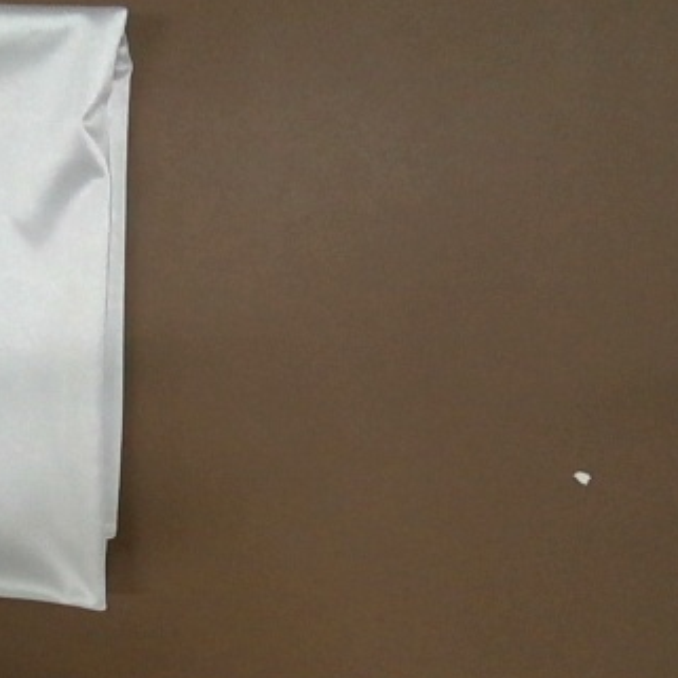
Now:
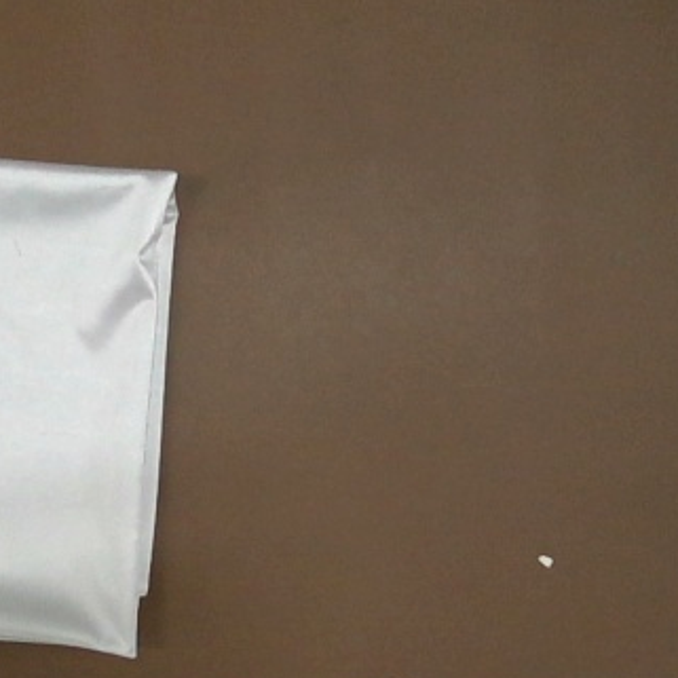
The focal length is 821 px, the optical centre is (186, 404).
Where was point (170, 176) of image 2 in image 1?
[118, 14]
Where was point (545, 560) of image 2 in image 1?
[582, 477]
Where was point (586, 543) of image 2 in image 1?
[630, 456]
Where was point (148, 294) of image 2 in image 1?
[99, 171]
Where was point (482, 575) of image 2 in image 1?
[508, 497]
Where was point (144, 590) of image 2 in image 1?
[112, 531]
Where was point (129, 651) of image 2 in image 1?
[98, 603]
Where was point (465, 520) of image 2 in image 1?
[490, 435]
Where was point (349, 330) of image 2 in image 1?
[350, 209]
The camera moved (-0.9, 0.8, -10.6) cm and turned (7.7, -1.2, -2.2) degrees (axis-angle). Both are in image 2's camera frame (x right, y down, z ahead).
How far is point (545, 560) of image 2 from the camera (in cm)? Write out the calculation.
Match in image 1: (582, 477)
Lens distortion: small
Without the rotation = (582, 477) rotated by (-7.7, 1.2, 2.2) degrees = (607, 608)
Shift in x = 607 - 545 = 62 px
Pixels from centre = 607 - 186 = 421 px
Depth = (focal length × move right - pixels from centre × move ahead) / shift = (821 × (-0.9) - 421 × (-10.6)) / 62 = (-738.9 - (-4462.6)) / 62 = 3723.7 / 62 = 60.1 cm
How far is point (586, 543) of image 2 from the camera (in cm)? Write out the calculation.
Match in image 1: (630, 456)
Lens distortion: small
Without the rotation = (630, 456) rotated by (-7.7, 1.2, 2.2) degrees = (657, 588)
Shift in x = 657 - 586 = 71 px
Pixels from centre = 657 - 186 = 471 px
Depth = (focal length × move right - pixels from centre × move ahead) / shift = (821 × (-0.9) - 471 × (-10.6)) / 71 = (-738.9 - (-4992.6)) / 71 = 4253.7 / 71 = 59.9 cm
